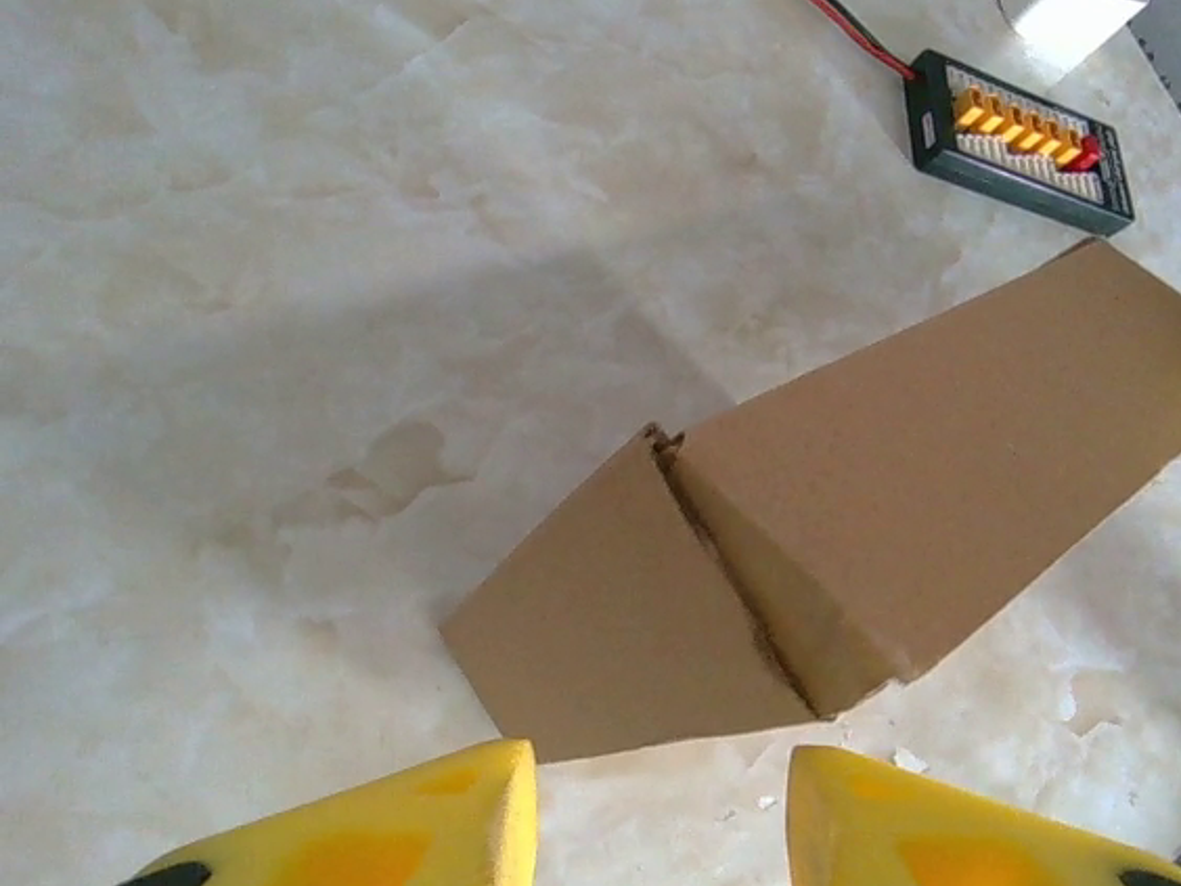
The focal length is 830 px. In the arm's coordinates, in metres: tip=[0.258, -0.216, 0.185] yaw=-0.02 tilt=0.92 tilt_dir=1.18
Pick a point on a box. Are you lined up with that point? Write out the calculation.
Box: at (761, 566)
Going straight down, the gripper lands at: (407, 800)
Error right in the image ≈ 0.022 m
Error up in the image ≈ 0.032 m
Image right, in the arm's axes = (cos(yaw), sin(yaw)) = (cos(-0.02), sin(-0.02)) = (1.000, -0.020)
Image up, in the arm's axes = (-sin(yaw), cos(yaw)) = (0.020, 1.000)
Move = error right × image right + error up × image up = 0.022 × (1.000, -0.020) + 0.032 × (0.020, 1.000) = (0.023, 0.032) m
Target = tip + move = (0.258, -0.216) + (0.023, 0.032) = (0.281, -0.184) m
Length of the move = √(0.023² + 0.032²) = 0.039 m
Lined up (within 0.02 m)? 0.039 ≥ 0.02, so no
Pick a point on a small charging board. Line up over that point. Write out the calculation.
Small charging board: at (989, 137)
Going straight down, the gripper lands at: (407, 800)
Error right in the image ≈ 0.255 m
Error up in the image ≈ 0.327 m
Image right, in the arm's axes = (cos(yaw), sin(yaw)) = (cos(-0.02), sin(-0.02)) = (1.000, -0.020)
Image up, in the arm's axes = (-sin(yaw), cos(yaw)) = (0.020, 1.000)
Move = error right × image right + error up × image up = 0.255 × (1.000, -0.020) + 0.327 × (0.020, 1.000) = (0.262, 0.322) m
Target = tip + move = (0.258, -0.216) + (0.262, 0.322) = (0.520, 0.106) m
Length of the move = √(0.262² + 0.322²) = 0.415 m
Lined up to begin with (within 0.02 m)? 0.415 ≥ 0.02, so no
